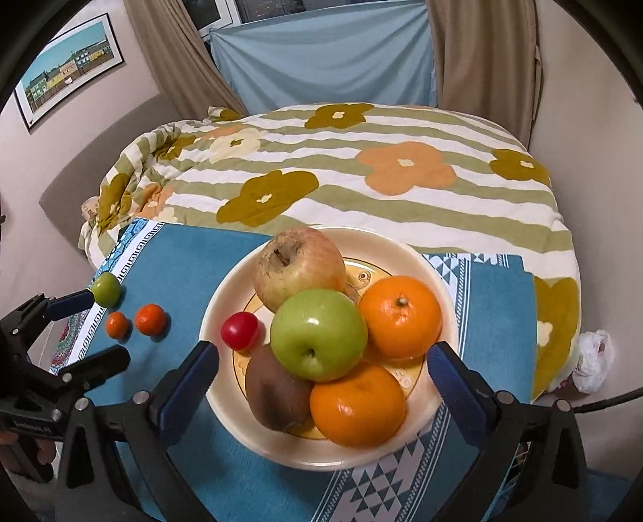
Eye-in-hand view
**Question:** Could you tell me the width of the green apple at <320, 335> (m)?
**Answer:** About 0.052 metres.

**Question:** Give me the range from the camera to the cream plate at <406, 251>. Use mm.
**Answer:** About 195 millimetres.

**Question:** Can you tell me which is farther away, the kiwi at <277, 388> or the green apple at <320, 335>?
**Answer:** The kiwi.

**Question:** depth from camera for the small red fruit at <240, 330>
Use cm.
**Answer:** About 18.6 centimetres.

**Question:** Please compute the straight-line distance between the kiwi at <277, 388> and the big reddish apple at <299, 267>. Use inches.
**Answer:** About 3.2 inches.

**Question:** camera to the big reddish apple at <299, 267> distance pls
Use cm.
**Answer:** About 16.3 centimetres.

